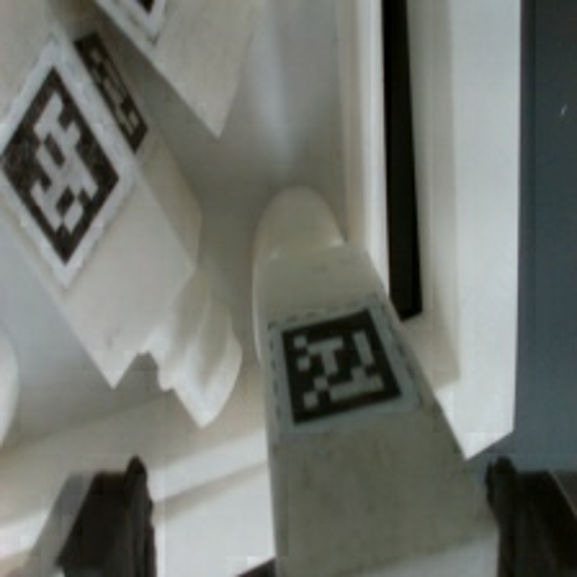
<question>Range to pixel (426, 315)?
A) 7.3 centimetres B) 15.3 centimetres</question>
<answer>B</answer>
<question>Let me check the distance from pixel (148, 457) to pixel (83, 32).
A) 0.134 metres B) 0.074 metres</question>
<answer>B</answer>
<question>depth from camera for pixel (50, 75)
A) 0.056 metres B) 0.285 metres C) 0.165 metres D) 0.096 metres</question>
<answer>D</answer>
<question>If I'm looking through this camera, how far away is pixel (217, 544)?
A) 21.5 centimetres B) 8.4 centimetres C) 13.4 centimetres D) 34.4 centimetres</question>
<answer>C</answer>
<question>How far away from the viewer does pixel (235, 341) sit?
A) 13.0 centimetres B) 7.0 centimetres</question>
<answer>A</answer>
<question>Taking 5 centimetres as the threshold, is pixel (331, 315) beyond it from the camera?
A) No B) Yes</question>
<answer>B</answer>
